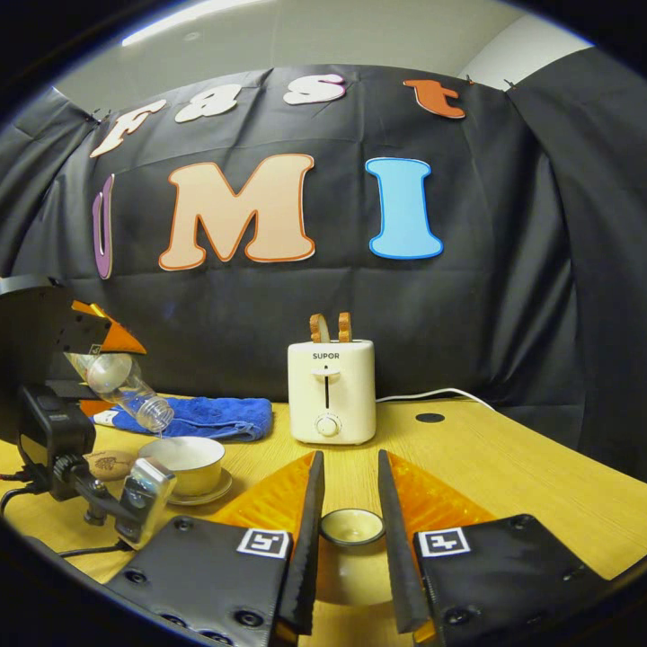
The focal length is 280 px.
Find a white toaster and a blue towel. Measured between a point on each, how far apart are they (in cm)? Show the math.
White toaster: at (330, 392), depth ~ 37.8 cm
Blue towel: at (210, 418), depth ~ 41.2 cm
Difference across the image ~ 21.8 cm
Depth difference = 41.2 - 37.8 = 3.4 cm
Total distance = sqrt(difference across the image**2 + depth difference**2) = sqrt(21.8**2 + 3.4**2) = 22.1 cm
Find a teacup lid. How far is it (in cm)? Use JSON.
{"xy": [351, 528], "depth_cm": 9.0}
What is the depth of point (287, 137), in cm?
56.5
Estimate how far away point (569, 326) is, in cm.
54.5
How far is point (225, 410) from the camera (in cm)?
46.7
